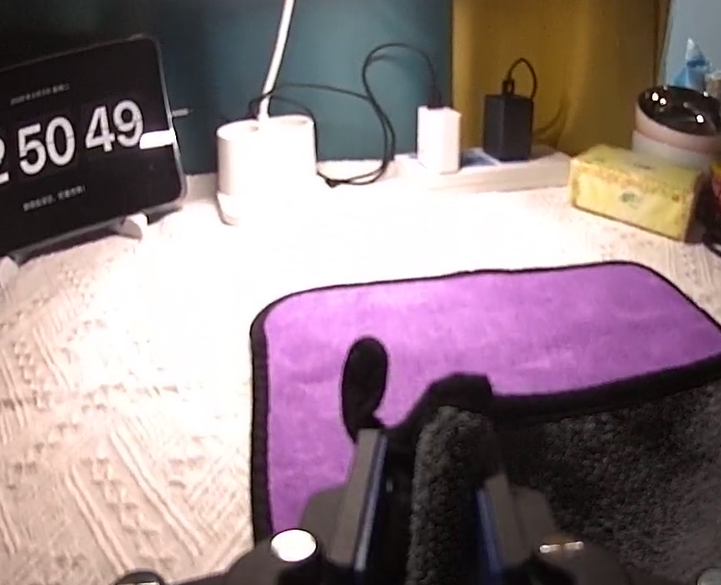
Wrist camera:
please estimate depth for the white knitted tablecloth at pixel (49, 418)
In inches, please.
The z-distance from the camera to the white knitted tablecloth at pixel (49, 418) is 9.6 inches.
Could you estimate how far point (706, 282) is from the camera in inches?
Point (706, 282) appears at a camera distance of 13.6 inches.
Depth to the towel at pixel (494, 326), please. In inches, please.
Along the camera's viewing axis, the towel at pixel (494, 326) is 11.9 inches out.
Let me know the depth of the tablet clock at pixel (49, 158). In inches, please.
From the lens, the tablet clock at pixel (49, 158) is about 15.7 inches away.
How big is the depth gap between point (566, 417) and point (359, 535) in inches?
Seen from the camera, point (566, 417) lies further off than point (359, 535) by about 2.4 inches.
